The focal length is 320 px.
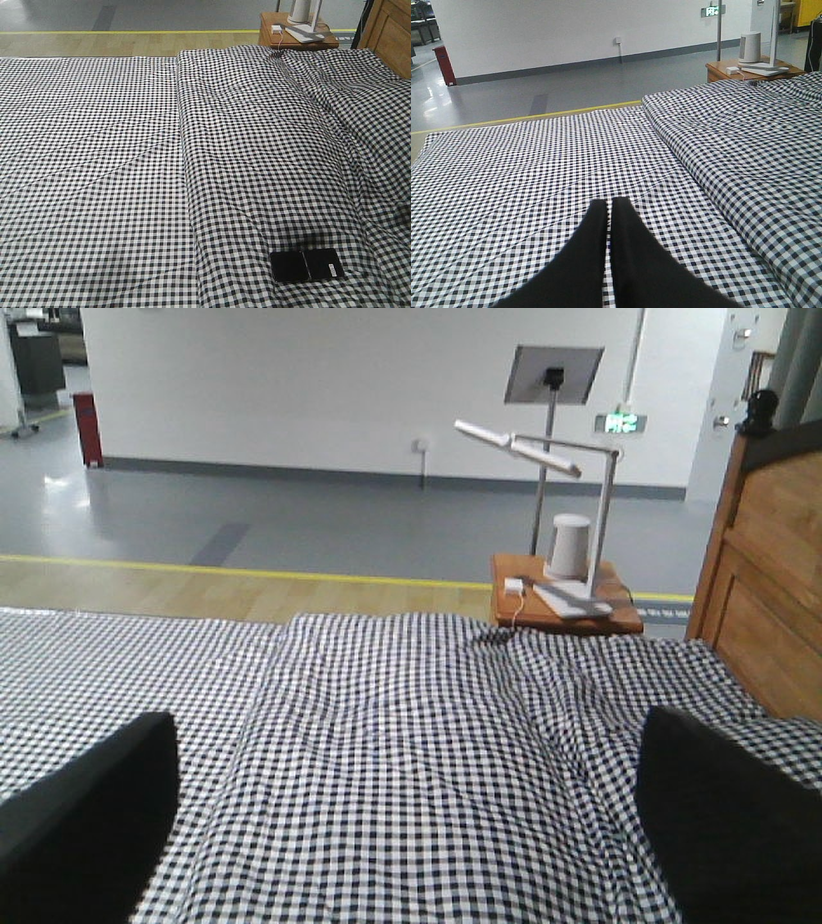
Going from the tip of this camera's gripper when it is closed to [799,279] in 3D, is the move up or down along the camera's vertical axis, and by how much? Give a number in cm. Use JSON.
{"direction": "down", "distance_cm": 19.9}

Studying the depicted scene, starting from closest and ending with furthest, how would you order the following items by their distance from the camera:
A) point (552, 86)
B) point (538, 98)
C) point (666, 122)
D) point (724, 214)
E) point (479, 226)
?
point (724, 214) < point (479, 226) < point (666, 122) < point (538, 98) < point (552, 86)

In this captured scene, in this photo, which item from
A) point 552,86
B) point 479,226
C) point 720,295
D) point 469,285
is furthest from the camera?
point 552,86

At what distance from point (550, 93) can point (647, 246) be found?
3.84 metres

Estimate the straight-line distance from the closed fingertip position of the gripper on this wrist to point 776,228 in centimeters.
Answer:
60.7

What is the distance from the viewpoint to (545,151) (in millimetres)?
1213

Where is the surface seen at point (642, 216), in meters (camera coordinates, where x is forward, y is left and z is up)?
(0.808, -0.084, -0.192)

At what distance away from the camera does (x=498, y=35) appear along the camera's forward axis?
445.1cm

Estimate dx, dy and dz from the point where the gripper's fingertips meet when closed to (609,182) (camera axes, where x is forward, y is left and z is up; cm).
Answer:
(84.9, -0.1, -9.5)

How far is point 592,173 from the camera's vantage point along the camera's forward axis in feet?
3.35

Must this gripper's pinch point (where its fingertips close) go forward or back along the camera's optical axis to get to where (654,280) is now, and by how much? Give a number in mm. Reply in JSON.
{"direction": "back", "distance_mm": 53}

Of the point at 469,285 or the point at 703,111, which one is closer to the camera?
the point at 469,285

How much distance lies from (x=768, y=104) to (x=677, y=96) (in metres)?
0.38

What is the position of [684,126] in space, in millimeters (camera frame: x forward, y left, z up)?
(1135, -267, 53)

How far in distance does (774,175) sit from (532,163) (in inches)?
30.01

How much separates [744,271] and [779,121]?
0.57 meters

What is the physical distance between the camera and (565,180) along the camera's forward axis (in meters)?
1.01

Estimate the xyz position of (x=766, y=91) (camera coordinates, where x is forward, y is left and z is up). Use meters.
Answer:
(1.293, -0.635, 0.197)

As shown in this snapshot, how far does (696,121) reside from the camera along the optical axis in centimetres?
118.5

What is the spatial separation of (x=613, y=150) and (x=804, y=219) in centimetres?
65.7

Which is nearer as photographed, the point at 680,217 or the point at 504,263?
the point at 504,263

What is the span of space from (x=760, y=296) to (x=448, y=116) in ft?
11.90

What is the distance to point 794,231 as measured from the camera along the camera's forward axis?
23.47 inches

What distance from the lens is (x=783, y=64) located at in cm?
184.9

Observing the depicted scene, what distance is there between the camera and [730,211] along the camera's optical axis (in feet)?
2.40

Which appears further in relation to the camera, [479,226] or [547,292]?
[479,226]

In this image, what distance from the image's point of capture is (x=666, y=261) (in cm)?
7.7
